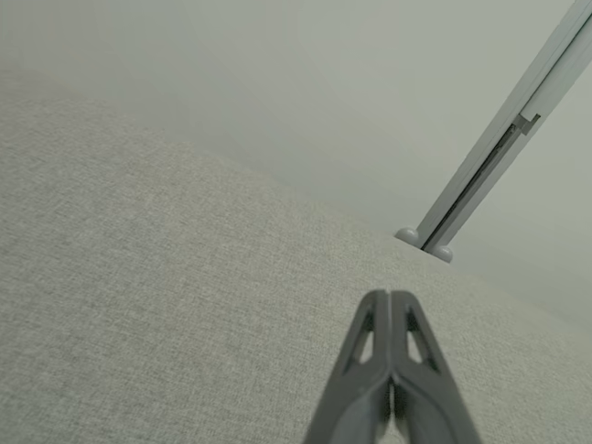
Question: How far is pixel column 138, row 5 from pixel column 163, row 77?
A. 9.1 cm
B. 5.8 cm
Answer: A.

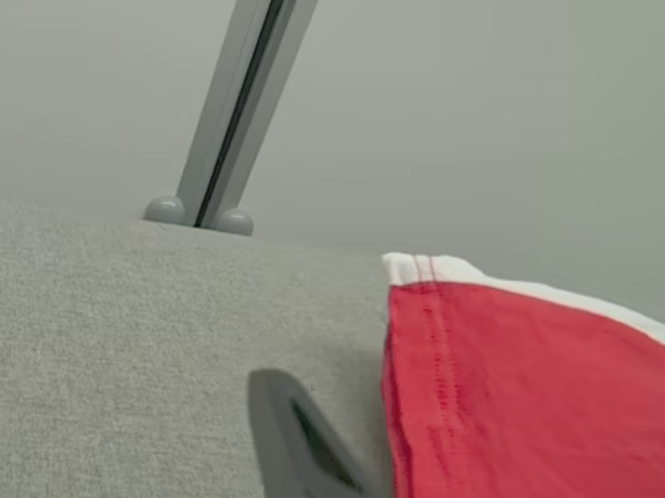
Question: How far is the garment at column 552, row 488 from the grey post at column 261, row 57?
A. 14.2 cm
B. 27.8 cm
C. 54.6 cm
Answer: C.

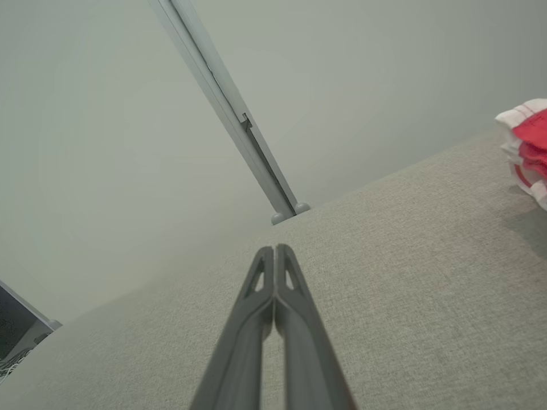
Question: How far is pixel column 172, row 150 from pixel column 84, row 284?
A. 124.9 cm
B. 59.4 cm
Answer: B.

